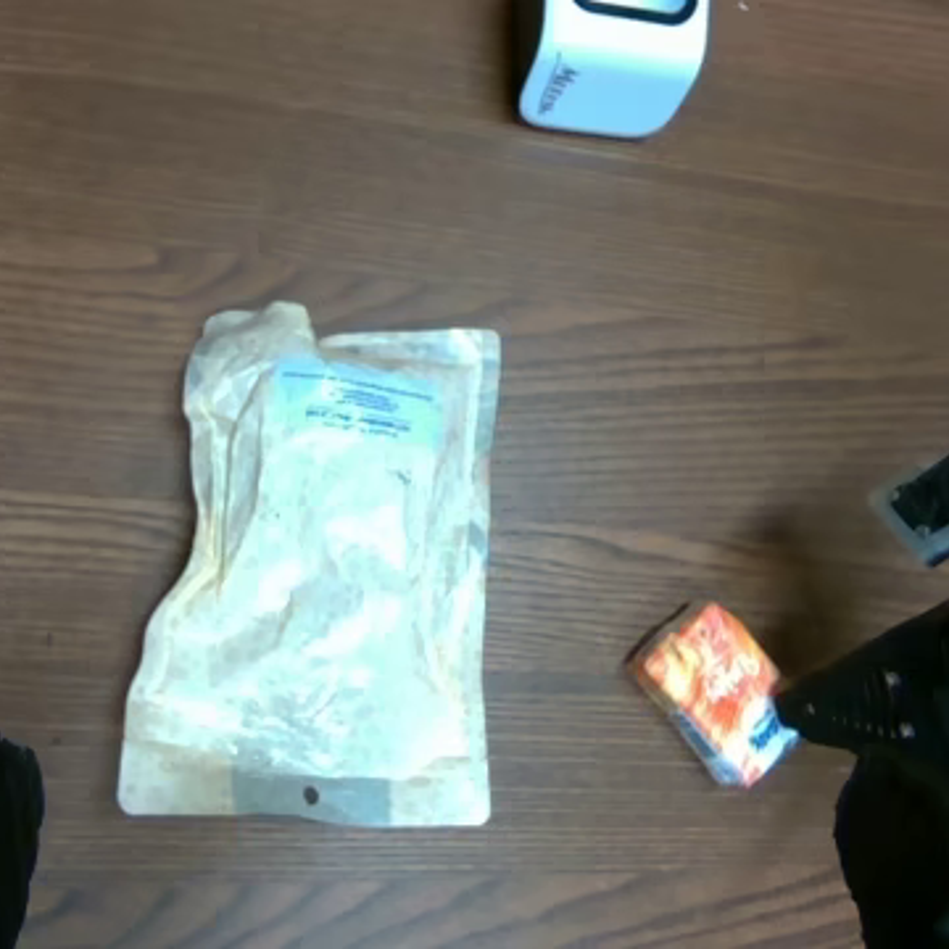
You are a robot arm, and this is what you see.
> Gripper needs to go left or right to reach the pale pouch at (307, 707)?
left
> Gripper needs to go left or right to reach the white barcode scanner at (612, 51)?
right
> What forward distance along the gripper's pointing direction separates the fingertips from the white barcode scanner at (612, 51)? Roughly is fine. Say it as you would aloud.
four hundred four millimetres
